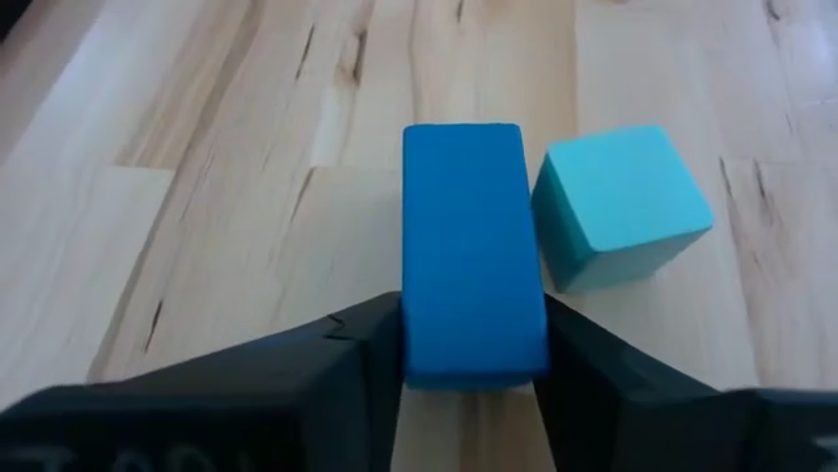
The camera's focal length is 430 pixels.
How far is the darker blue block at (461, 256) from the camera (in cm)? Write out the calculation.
Real size ~ 2.8 cm
Edges: (402, 259), (538, 254)
Apparent size = sqrt((538 - 402)**2 + (259 - 254)**2) = 136 px
Depth = focal length * real size / apparent size = 430 * 2.8 / 136 = 8.9 cm
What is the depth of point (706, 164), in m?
0.134
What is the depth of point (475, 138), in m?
0.099
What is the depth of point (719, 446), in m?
0.043
